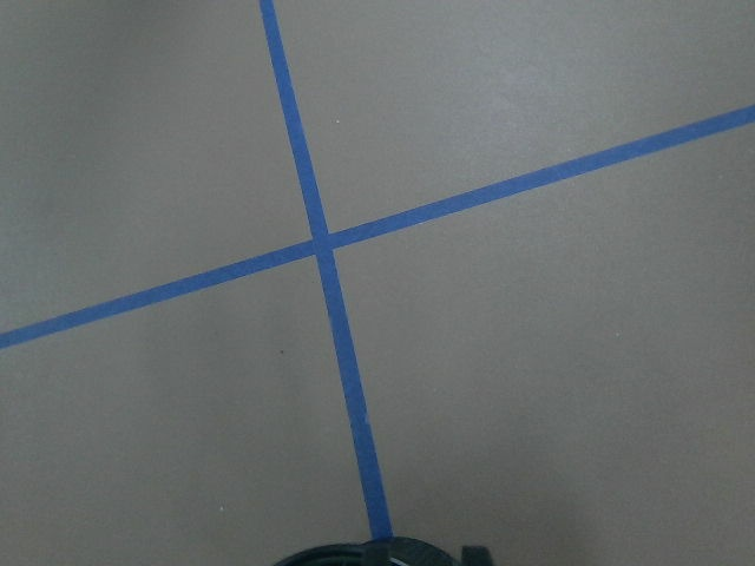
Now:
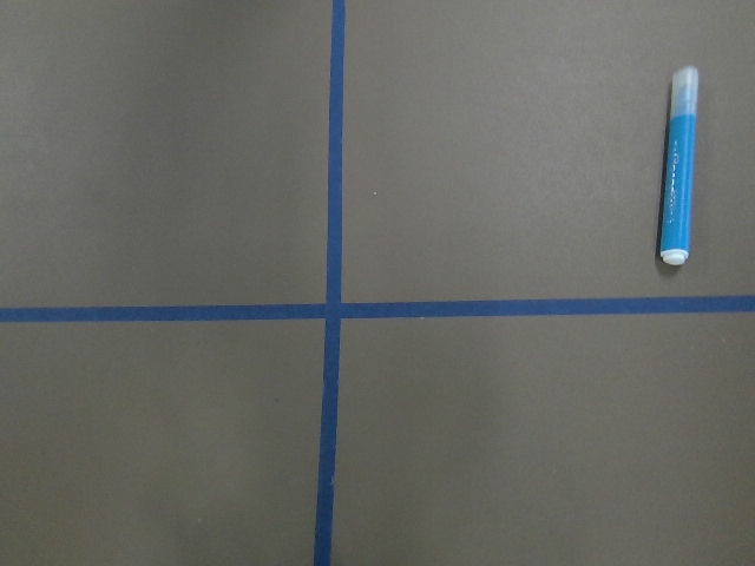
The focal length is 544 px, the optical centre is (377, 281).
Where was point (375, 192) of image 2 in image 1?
[338, 121]
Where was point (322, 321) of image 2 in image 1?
[313, 258]
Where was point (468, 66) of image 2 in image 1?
out of view
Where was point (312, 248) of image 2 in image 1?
[284, 191]
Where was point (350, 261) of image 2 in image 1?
[329, 191]
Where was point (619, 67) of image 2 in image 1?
out of view
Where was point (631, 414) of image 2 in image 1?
[676, 254]
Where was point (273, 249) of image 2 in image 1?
[243, 203]
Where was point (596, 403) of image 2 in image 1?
[634, 254]
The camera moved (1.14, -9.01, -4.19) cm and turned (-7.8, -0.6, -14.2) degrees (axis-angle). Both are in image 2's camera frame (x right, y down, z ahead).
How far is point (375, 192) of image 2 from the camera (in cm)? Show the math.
Match in image 1: (338, 121)
Lens distortion: small
Without the rotation = (338, 121) rotated by (7.8, 0.6, 14.2) degrees = (394, 33)
Disparity in y = 33 - 192 = -159 px
Pixels from centre = 33 - 281 = -248 px
Depth = (focal length * move down - pixels from centre * move ahead) / disparity = (544 * (-9.01) - (-248) * (-4.19)) / (-159) = (-4901.44 - 1039.12) / (-159) = -5940.56 / (-159) = 37.4 cm
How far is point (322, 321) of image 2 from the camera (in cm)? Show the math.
Match in image 1: (313, 258)
Lens distortion: small
Without the rotation = (313, 258) rotated by (7.8, 0.6, 14.2) degrees = (335, 169)
Disparity in y = 169 - 321 = -152 px
Pixels from centre = 169 - 281 = -112 px
Depth = (focal length * move down - pixels from centre * move ahead) / disparity = (544 * (-9.01) - (-112) * (-4.19)) / (-152) = (-4901.44 - 469.28) / (-152) = -5370.72 / (-152) = 35.3 cm
